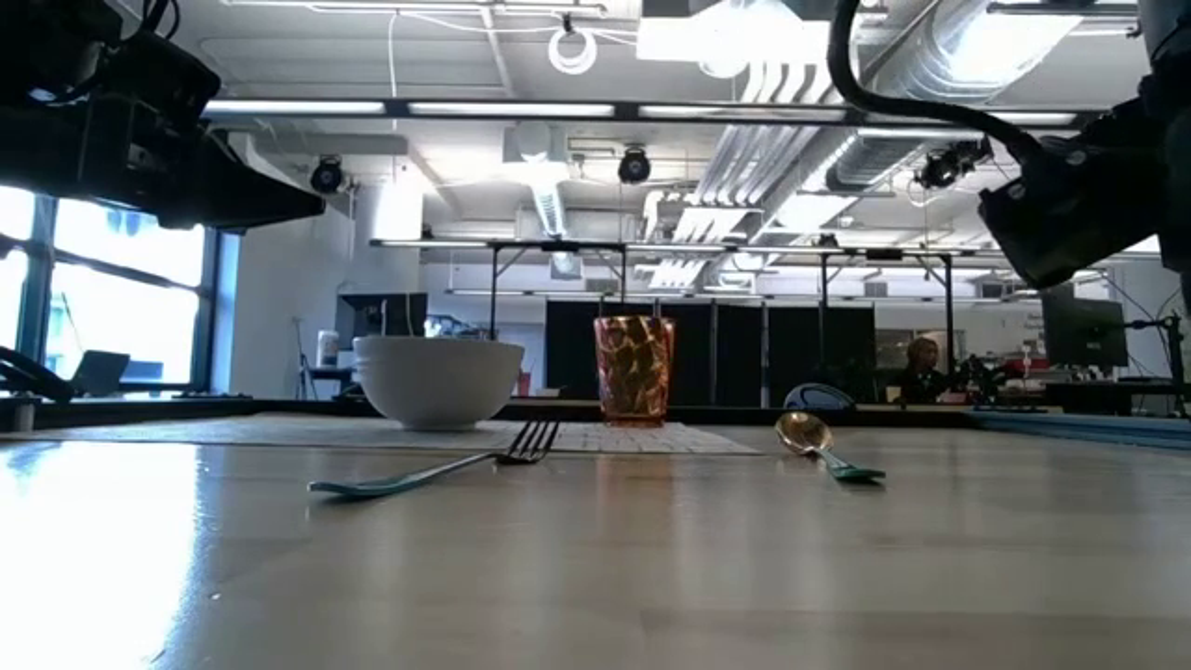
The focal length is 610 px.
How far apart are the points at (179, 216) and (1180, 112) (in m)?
0.458
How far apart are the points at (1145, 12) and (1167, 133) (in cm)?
11.8
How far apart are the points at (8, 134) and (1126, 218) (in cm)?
56.5
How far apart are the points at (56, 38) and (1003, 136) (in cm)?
52.2
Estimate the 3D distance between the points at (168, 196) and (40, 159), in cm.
6.8
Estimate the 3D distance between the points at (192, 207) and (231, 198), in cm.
2.3
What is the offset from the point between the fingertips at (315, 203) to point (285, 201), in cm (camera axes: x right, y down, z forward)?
-1.4, 0.2, -1.3
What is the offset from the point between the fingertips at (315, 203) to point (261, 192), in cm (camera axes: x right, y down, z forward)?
-2.6, -0.3, -2.0
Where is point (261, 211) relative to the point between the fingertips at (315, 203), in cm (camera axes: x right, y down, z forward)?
-2.7, 0.9, -1.9
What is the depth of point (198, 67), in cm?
41.0
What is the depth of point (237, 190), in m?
0.397
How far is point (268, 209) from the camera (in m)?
0.404
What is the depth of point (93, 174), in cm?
31.4
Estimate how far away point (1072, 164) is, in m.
0.202
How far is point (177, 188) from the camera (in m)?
0.372
